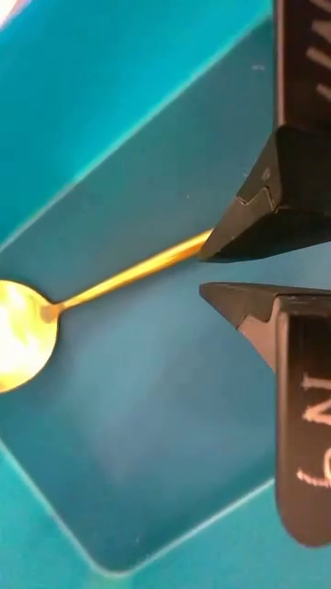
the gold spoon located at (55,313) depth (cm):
15
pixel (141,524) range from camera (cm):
15
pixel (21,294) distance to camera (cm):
15
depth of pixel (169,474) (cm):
15
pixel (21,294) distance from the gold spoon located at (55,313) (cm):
2
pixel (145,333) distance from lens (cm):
15
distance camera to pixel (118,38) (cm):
13
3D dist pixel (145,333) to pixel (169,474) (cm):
7
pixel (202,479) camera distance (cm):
15
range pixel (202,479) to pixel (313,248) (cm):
12
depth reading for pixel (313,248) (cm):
13
